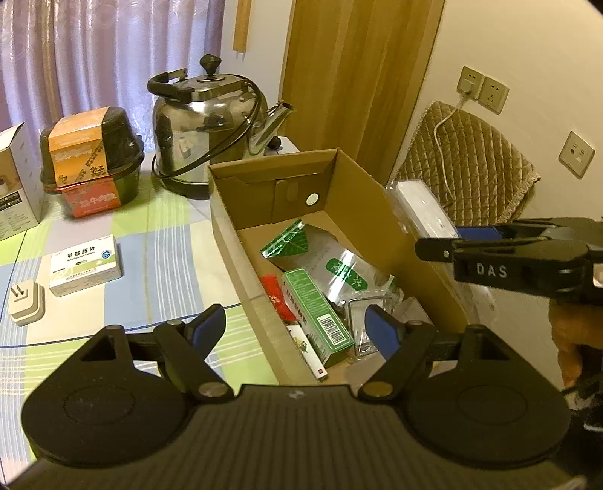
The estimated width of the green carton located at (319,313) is 0.042 meters.
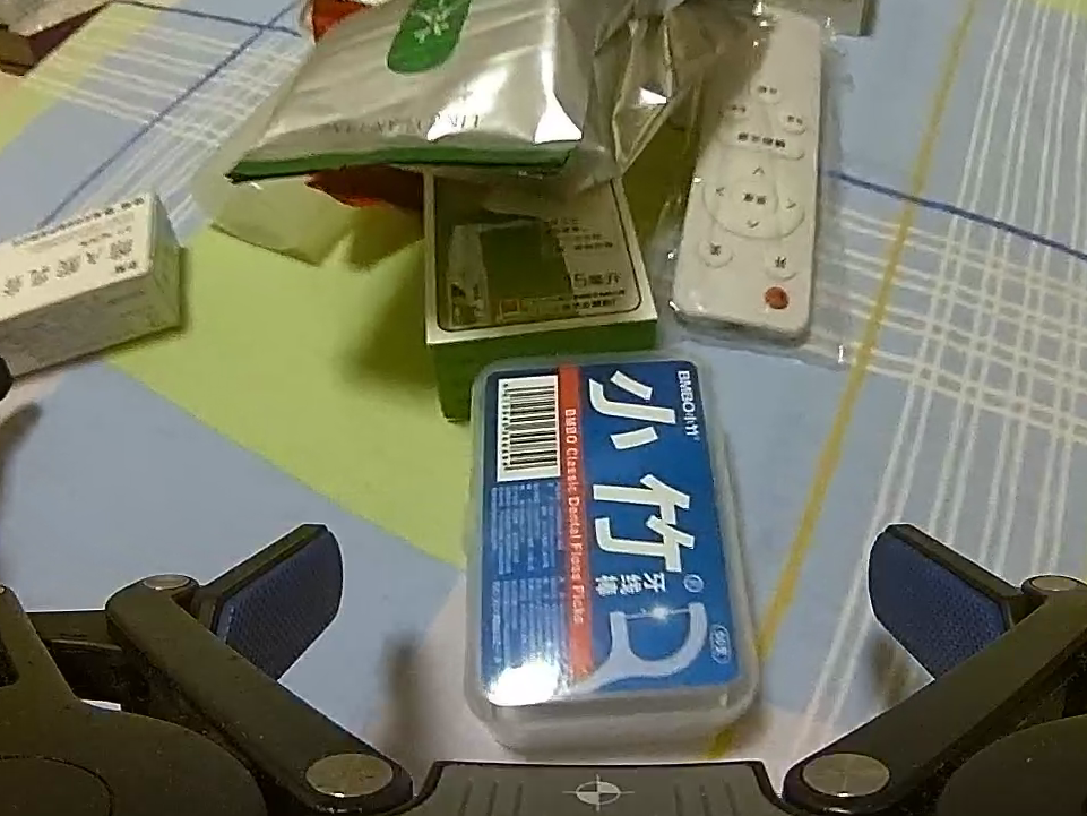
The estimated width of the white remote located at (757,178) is 0.039 meters.
